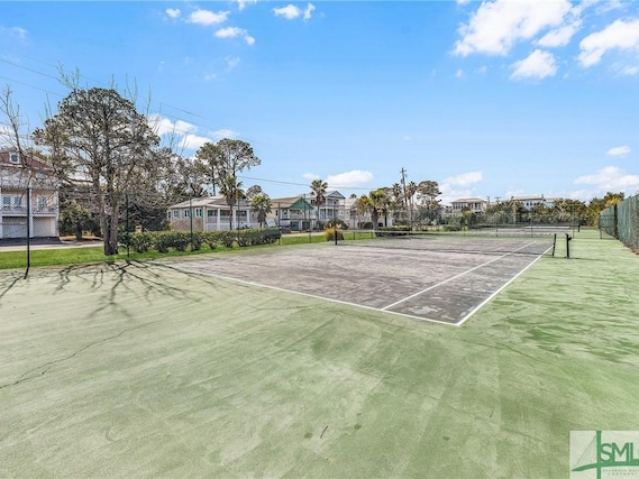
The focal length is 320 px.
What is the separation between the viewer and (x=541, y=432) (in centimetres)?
243

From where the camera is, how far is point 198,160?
54694mm

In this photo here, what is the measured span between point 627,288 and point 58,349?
36.2 feet

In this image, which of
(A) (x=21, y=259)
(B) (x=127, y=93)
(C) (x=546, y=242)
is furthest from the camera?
(C) (x=546, y=242)

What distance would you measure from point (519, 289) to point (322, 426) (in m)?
6.85

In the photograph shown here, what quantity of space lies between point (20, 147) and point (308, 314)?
15.9 m

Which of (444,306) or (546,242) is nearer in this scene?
(444,306)

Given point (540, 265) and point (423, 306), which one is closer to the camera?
point (423, 306)

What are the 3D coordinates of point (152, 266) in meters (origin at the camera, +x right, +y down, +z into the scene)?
(-6.22, 1.01, 12.22)

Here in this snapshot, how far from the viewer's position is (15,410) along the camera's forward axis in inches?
113

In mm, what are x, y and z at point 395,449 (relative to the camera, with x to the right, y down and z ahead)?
(539, 1478, 2273)

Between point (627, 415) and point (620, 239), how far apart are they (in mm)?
28332

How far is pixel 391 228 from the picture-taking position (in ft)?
120

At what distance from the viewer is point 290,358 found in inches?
152

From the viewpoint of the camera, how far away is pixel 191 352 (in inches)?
160

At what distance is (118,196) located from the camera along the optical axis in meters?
15.9

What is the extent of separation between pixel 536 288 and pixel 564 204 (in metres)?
76.2

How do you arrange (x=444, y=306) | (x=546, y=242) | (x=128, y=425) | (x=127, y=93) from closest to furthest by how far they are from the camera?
(x=128, y=425) < (x=444, y=306) < (x=127, y=93) < (x=546, y=242)

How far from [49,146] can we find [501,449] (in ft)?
63.1

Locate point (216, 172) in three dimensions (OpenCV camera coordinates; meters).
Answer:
(-17.58, -11.48, 55.73)

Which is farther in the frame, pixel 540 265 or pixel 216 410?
pixel 540 265

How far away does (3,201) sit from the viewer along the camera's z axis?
35.0 metres

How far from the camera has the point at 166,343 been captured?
437 centimetres
